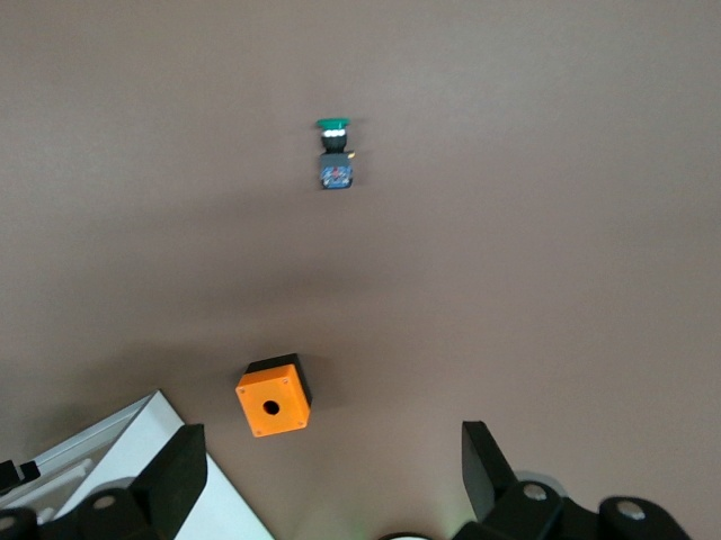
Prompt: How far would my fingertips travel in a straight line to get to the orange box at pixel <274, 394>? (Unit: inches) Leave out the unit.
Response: 16.3

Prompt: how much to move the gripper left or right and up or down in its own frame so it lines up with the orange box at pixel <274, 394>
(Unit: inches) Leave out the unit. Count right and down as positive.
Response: -3.9, 5.5

